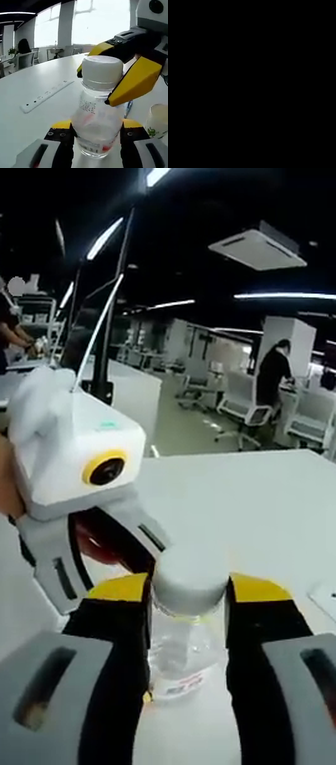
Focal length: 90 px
**Is point 31,115 more than 46 cm from where the picture was taken?**
No.

**how far is it point 37,105 to point 60,70
(Unit: cm) Leave out the unit.**
40.6

**Depth of point 95,18 from the viewer? (Unit: cm) Leave out the unit.**
209.1

**Roughly how much farther back than point 37,105 is point 60,70? (Unit: cm) Leave out the unit.**
36.6

**How far do you reckon point 95,18 is from point 91,145? (Unit: cm) Leave out the unit.**
282.4

**In terms of depth, which comes first from the camera: point 81,23 or point 57,72?**
point 57,72

**How much distance separates the camera from point 91,145? (Unit: cm) Leave out the unit.**
8.5

